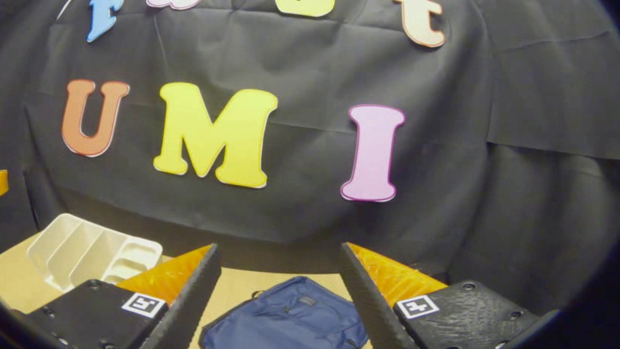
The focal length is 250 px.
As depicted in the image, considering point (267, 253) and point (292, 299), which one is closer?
point (292, 299)

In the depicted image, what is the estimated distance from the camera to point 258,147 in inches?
25.75

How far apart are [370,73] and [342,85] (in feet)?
0.336

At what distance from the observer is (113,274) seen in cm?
36.3

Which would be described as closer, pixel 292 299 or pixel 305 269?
pixel 292 299

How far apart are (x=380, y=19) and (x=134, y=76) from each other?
85.3 centimetres

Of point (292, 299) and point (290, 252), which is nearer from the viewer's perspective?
point (292, 299)

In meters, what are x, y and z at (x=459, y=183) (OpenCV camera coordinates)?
(0.495, 0.038, 0.705)

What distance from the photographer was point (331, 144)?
26.32 inches

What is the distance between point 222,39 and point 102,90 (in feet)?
1.554

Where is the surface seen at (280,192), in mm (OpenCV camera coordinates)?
(-79, 54, 669)

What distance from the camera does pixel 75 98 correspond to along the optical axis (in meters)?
0.536

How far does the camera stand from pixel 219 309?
537 millimetres

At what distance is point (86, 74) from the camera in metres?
0.534

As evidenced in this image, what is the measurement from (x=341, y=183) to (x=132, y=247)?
0.584 metres

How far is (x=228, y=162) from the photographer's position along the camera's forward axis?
653 mm

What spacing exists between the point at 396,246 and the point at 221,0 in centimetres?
108.1

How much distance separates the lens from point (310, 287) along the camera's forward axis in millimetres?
592

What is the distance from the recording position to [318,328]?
464 mm

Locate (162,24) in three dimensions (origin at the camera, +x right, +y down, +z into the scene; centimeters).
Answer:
(-48.6, -58.6, 58.1)

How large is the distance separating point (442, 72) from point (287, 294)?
2.886 feet
